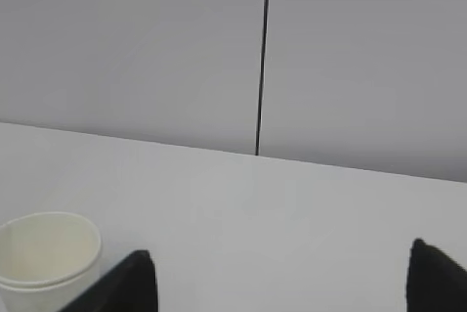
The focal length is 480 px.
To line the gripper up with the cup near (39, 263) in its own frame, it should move 7 inches left and 5 inches down.
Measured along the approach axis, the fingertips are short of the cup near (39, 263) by 8 inches.
